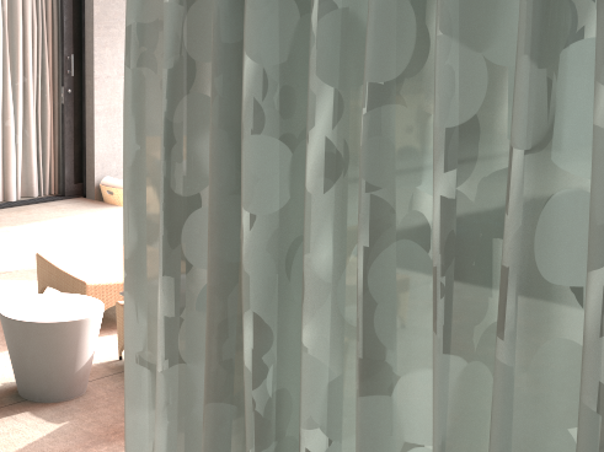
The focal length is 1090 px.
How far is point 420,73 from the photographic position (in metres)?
2.10

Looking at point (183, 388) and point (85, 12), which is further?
point (85, 12)

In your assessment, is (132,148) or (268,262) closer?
(268,262)

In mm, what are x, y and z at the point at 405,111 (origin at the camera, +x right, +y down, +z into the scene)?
(197, -221, 2094)

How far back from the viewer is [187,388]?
8.60 feet

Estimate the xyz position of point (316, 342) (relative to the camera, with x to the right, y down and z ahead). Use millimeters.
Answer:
(29, 238, 2274)

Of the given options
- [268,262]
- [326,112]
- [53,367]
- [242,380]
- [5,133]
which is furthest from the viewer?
[5,133]

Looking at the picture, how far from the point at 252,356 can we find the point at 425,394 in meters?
0.37

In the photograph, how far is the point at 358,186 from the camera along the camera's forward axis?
2238mm

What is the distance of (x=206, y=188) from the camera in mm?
2590

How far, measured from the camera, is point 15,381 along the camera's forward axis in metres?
5.06

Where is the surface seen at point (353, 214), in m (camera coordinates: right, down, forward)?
(0.10, -0.02, 2.24)

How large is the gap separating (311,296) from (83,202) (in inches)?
295

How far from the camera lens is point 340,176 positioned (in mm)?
2193

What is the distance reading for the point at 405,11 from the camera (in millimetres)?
2043

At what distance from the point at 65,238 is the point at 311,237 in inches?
239

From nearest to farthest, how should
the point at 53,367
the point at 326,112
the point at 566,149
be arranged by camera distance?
the point at 566,149
the point at 326,112
the point at 53,367

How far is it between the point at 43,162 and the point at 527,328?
26.7 ft

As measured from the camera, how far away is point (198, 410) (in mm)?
2648

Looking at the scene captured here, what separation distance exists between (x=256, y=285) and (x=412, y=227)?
1.22 ft

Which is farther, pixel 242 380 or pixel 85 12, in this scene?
pixel 85 12

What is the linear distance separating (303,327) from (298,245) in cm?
18

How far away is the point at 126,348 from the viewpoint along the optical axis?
8.87 ft
